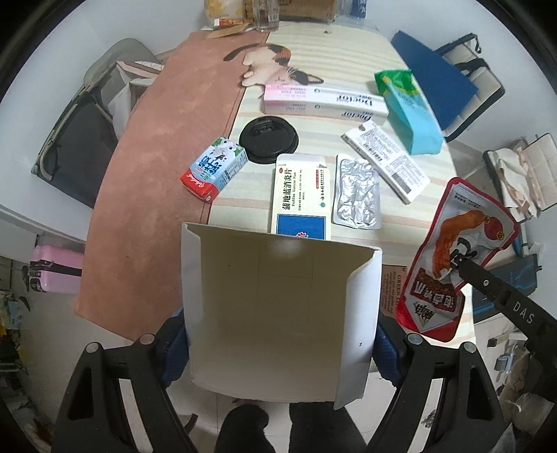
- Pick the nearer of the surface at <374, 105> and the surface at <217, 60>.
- The surface at <374, 105>
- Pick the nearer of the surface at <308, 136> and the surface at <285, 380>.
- The surface at <285, 380>
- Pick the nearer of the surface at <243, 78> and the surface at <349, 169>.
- The surface at <349, 169>
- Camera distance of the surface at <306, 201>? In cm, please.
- Approx. 27.9cm
